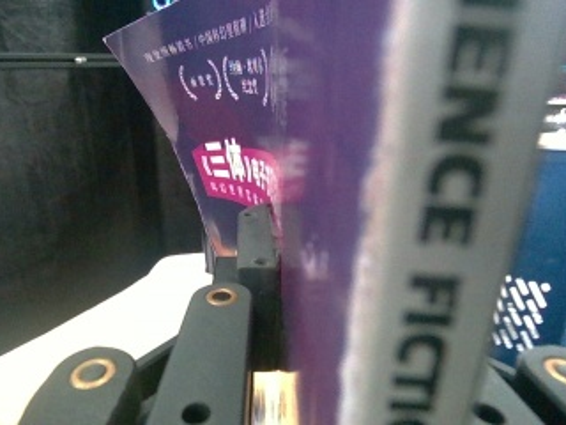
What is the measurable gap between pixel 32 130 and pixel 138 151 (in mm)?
397

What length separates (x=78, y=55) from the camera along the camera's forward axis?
1.163 meters

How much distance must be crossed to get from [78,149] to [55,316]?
1.894 feet

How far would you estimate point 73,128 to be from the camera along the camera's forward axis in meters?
1.220

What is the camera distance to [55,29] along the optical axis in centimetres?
114.5

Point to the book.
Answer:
(322, 177)

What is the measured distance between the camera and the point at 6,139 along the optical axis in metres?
1.059

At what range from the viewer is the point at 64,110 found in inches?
46.72

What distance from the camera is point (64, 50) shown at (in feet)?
3.862

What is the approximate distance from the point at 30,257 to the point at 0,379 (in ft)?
2.697

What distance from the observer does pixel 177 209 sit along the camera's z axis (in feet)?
5.503

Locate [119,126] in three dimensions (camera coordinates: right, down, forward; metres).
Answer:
(-0.599, -0.314, 1.363)

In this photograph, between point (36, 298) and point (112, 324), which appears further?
point (36, 298)

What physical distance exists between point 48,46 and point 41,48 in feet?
0.083

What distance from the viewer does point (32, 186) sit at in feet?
3.731

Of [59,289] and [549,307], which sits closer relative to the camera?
[549,307]

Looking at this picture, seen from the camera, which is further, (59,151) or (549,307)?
(59,151)

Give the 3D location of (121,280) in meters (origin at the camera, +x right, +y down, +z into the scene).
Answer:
(-0.647, 0.273, 1.492)
